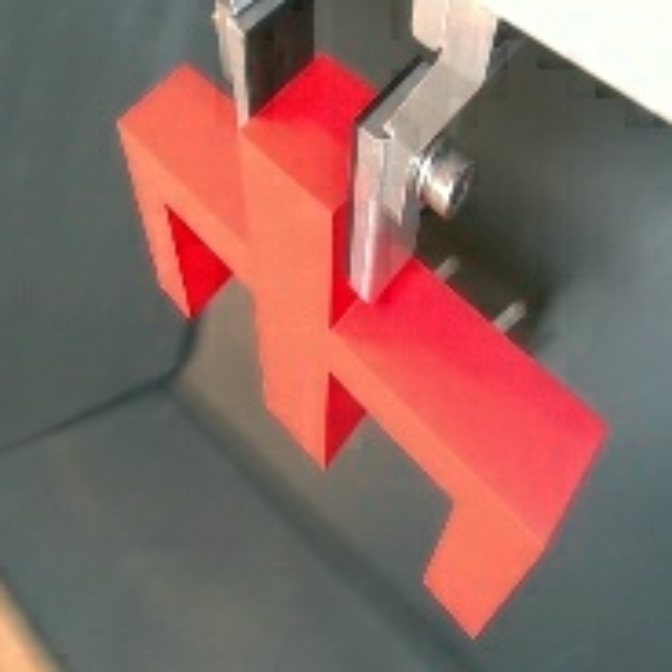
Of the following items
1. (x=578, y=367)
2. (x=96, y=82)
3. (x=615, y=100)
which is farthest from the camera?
(x=96, y=82)

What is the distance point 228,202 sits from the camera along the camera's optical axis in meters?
0.161

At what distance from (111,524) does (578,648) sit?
38.6 cm

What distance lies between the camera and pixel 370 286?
0.134m

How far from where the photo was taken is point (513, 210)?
40.0cm

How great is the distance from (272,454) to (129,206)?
0.207 metres

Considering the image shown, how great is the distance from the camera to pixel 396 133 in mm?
108

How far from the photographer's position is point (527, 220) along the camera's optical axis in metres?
0.396

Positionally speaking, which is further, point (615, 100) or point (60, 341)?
point (60, 341)

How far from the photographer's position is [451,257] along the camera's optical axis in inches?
16.37

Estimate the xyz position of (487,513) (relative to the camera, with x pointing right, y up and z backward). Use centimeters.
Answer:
(3.4, -3.0, -13.2)

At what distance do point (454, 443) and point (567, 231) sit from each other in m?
0.292

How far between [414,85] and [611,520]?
1.168 ft

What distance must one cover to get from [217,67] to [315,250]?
0.367 m

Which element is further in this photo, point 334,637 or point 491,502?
point 334,637

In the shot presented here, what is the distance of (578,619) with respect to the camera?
41.3 cm

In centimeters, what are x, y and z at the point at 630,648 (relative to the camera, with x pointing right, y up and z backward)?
(19.9, -15.9, -40.1)

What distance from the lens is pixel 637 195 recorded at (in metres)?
0.366

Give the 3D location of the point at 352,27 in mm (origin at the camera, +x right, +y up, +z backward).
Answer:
(12, 176, -433)

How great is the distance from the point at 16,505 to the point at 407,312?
49.7 centimetres

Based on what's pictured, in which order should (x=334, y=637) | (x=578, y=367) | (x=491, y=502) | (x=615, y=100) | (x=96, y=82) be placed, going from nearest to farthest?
(x=491, y=502)
(x=615, y=100)
(x=578, y=367)
(x=96, y=82)
(x=334, y=637)

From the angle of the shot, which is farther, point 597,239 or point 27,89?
point 27,89

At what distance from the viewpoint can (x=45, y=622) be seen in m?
0.468
